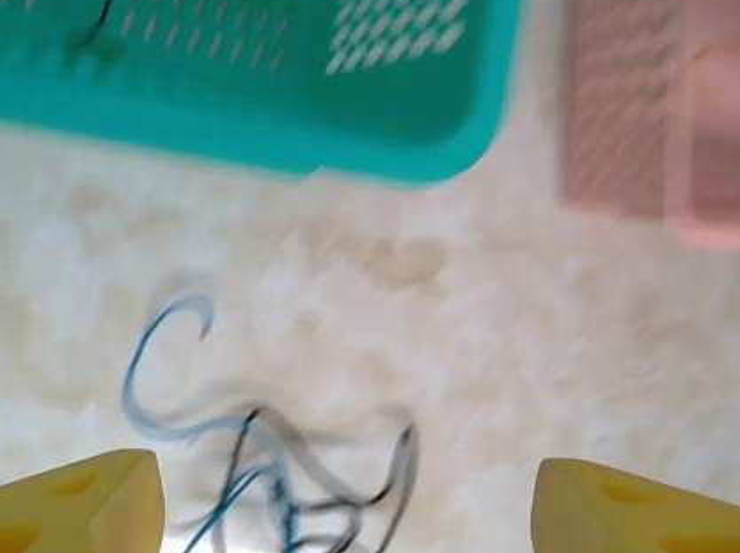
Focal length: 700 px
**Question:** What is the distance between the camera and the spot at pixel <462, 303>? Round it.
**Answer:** around 35 cm

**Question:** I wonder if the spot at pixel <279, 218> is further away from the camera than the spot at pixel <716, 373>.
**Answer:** no

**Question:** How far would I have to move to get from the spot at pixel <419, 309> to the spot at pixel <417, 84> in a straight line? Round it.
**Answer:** around 13 cm

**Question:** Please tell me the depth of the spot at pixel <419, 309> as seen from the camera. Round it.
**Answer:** around 34 cm

